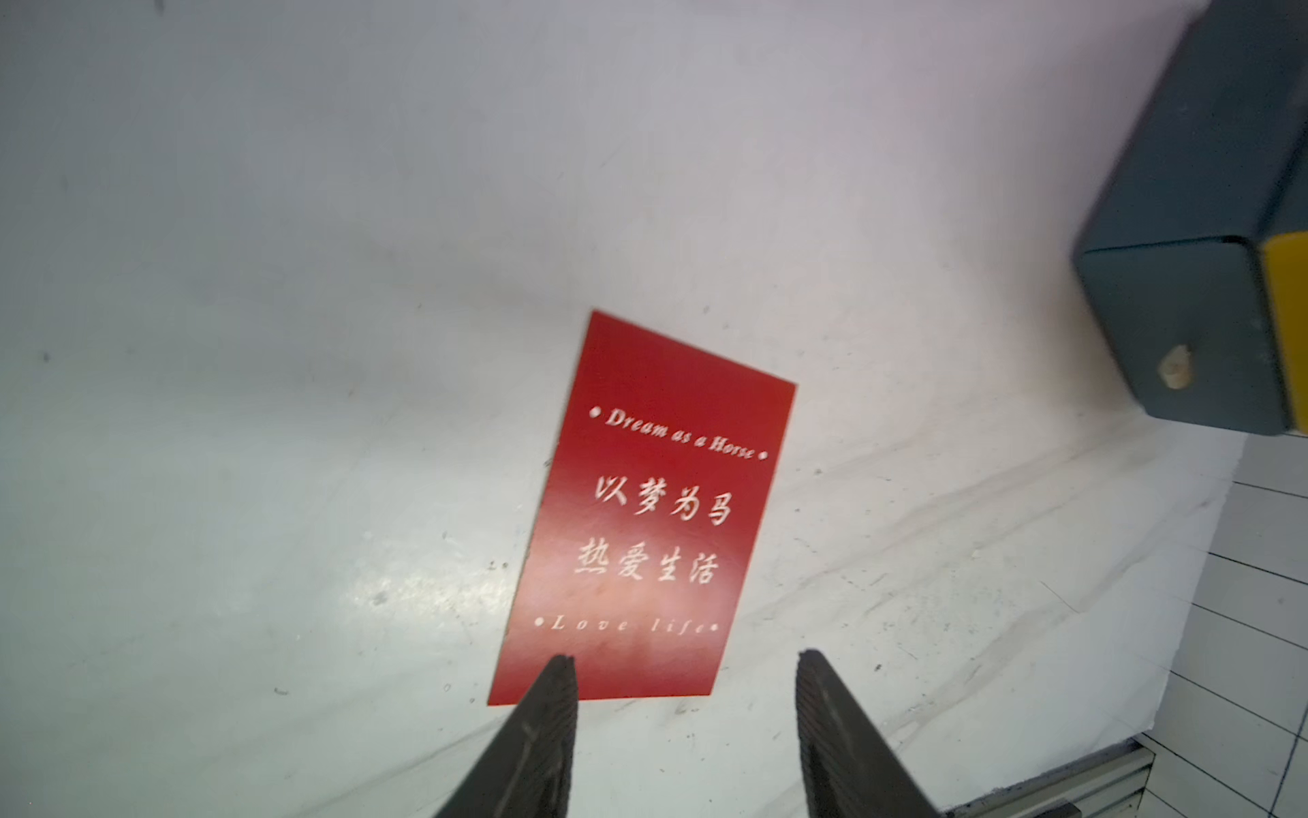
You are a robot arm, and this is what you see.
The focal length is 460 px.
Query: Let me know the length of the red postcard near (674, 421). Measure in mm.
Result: Roughly 138 mm at its longest.
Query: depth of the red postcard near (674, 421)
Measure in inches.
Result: About 7 in.
